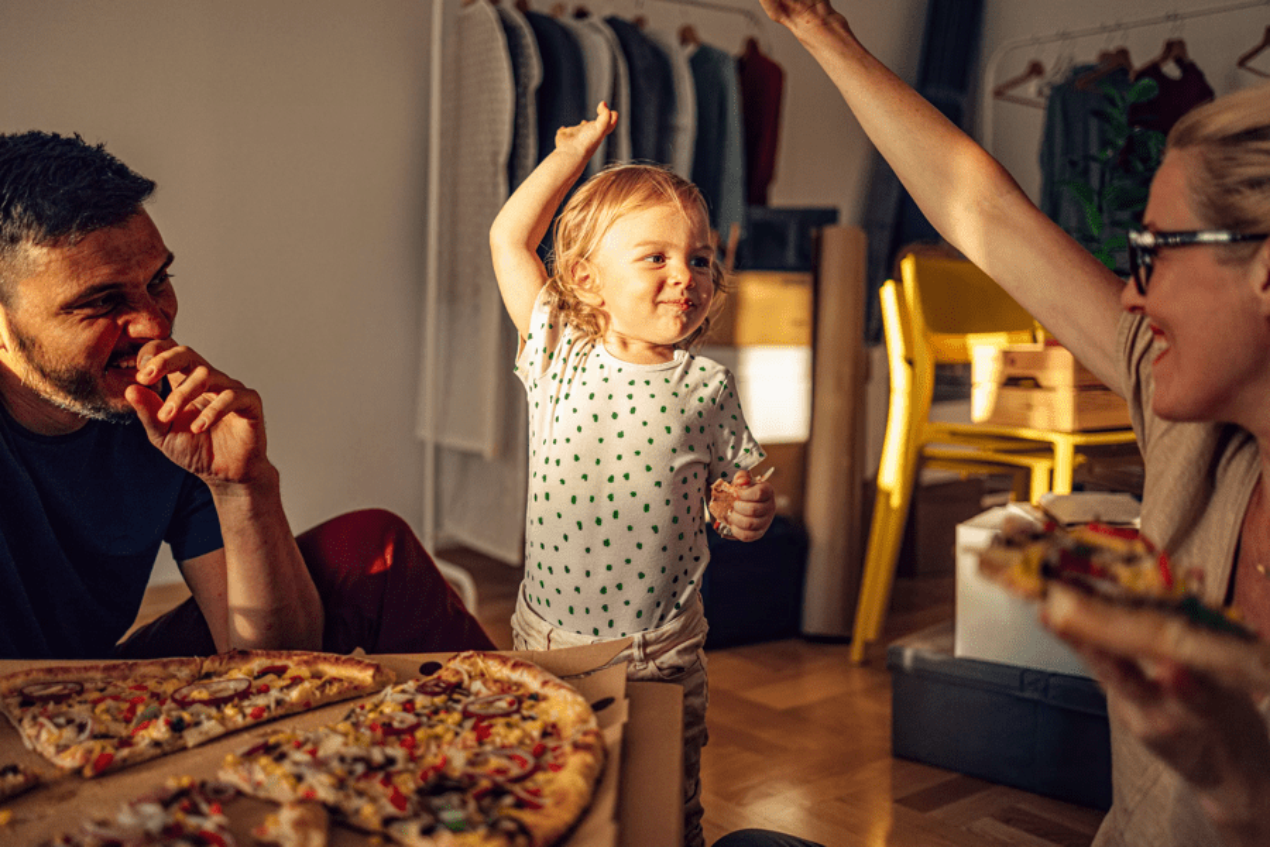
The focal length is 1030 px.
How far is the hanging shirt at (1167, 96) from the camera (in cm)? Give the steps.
Edge pixels: (1129, 124), (1214, 93)
Actual span ≈ 30.7 cm
Span in the image = √((1214 − 1129)² + (124 − 93)²) = 90 px
Distance from the camera = focal length × actual span ÷ span in the image = 1030 × 30.7 ÷ 90 = 351.3 cm
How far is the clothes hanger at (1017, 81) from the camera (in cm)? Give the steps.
Edge pixels: (993, 97), (1043, 64)
Actual span ≈ 22.3 cm
Span in the image = √((1043 − 993)² + (97 − 64)²) = 60 px
Distance from the camera = focal length × actual span ÷ span in the image = 1030 × 22.3 ÷ 60 = 382.8 cm
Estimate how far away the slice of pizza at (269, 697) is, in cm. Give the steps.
Edge pixels: (172, 696), (394, 676)
Actual span ≈ 20.6 cm
Span in the image = √((394 − 172)² + (696 − 676)²) = 223 px
Distance from the camera = focal length × actual span ÷ span in the image = 1030 × 20.6 ÷ 223 = 95.1 cm
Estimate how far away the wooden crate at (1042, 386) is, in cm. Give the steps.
Edge pixels: (971, 391), (1125, 402)
Actual span ≈ 33.9 cm
Span in the image = √((1125 − 971)² + (402 − 391)²) = 154 px
Distance from the camera = focal length × actual span ÷ span in the image = 1030 × 33.9 ÷ 154 = 226.7 cm
